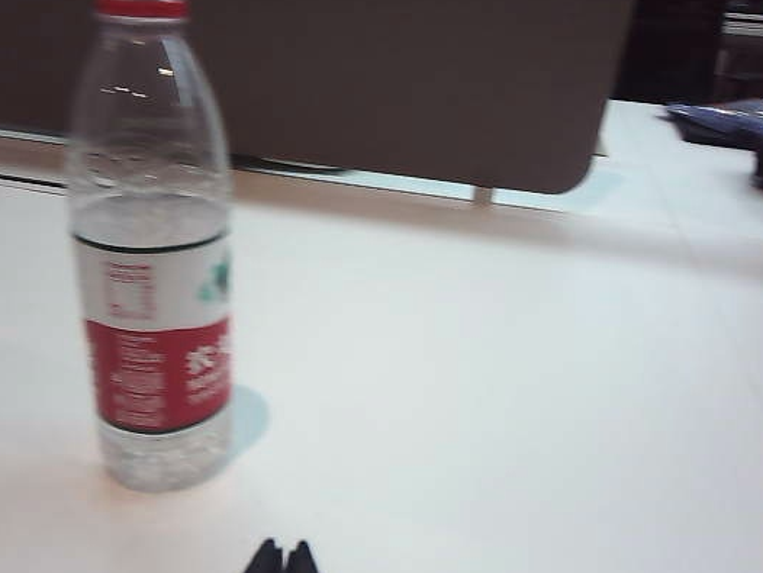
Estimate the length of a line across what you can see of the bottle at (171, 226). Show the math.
True size: about 6.3 cm
Endpoints: (71, 233), (230, 222)
Size in the image = sqrt((230 - 71)^2 + (233 - 222)^2) = 159 px
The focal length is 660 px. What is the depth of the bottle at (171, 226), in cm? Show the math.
Depth = focal length * true size / size in the image = 660 * 6.3 / 159 = 26.2 cm
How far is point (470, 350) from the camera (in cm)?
45.0
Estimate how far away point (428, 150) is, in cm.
69.5
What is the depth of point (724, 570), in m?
0.30
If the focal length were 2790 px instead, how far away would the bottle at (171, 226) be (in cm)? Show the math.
Depth = focal length * true size / size in the image = 2790 * 6.3 / 159 = 110.5 cm
